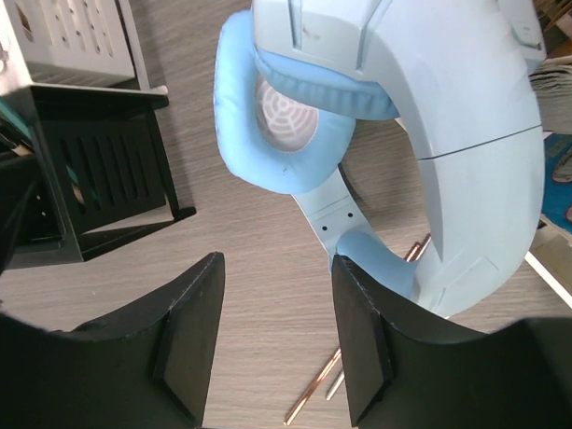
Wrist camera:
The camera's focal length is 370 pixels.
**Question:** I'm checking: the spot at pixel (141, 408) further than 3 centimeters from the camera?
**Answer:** Yes

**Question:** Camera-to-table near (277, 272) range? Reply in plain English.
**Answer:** I'd say 33 centimeters.

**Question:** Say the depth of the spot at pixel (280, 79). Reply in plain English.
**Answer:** Somewhere near 14 centimeters.

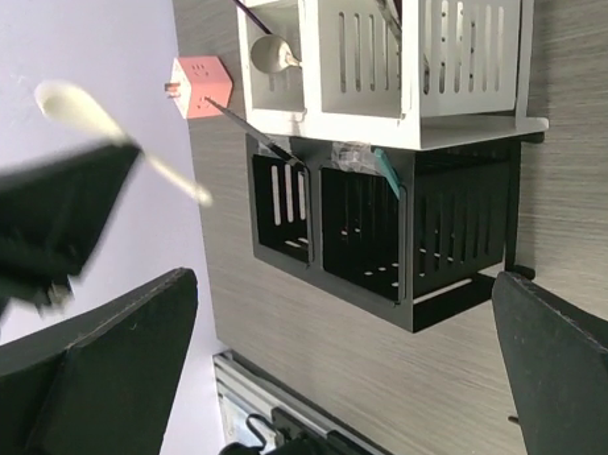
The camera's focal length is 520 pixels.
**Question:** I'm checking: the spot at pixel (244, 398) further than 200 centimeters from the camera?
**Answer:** No

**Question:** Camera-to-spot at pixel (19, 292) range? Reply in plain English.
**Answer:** I'd say 28 centimeters.

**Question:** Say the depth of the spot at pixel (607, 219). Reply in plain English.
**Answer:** Somewhere near 32 centimeters.

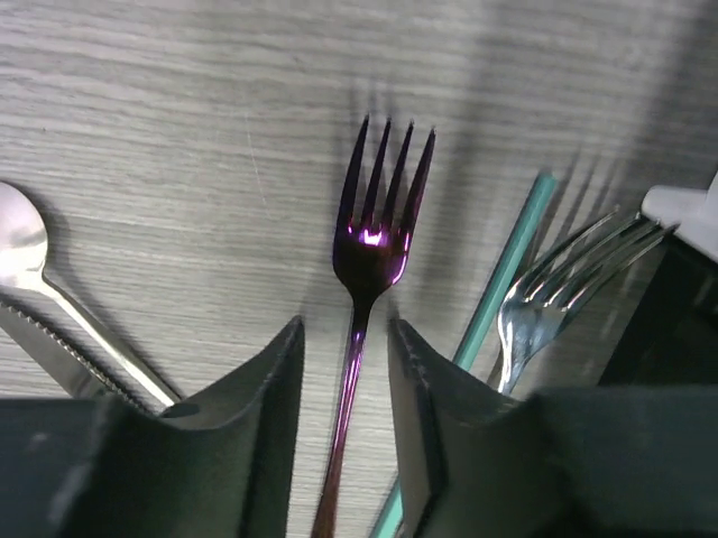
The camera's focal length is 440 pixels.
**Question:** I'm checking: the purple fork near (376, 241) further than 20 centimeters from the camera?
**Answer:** No

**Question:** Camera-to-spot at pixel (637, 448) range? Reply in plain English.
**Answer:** I'd say 3 centimeters.

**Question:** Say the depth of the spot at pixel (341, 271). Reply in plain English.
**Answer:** Somewhere near 14 centimeters.

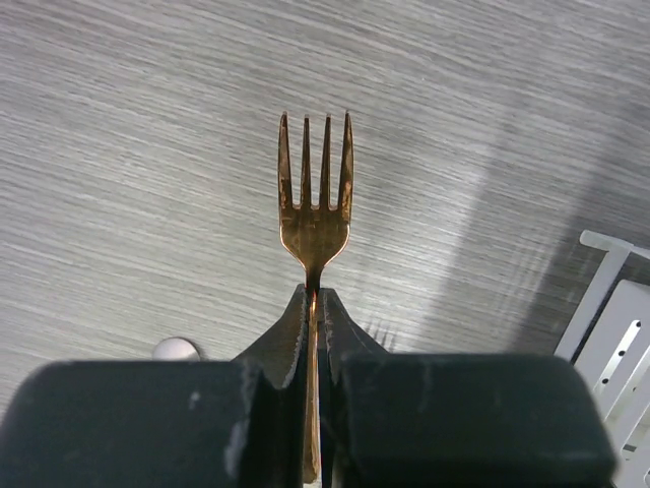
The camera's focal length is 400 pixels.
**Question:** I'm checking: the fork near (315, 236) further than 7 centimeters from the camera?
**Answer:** Yes

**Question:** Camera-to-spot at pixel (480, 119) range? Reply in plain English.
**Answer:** I'd say 19 centimeters.

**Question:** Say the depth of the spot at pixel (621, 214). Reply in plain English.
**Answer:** Somewhere near 20 centimeters.

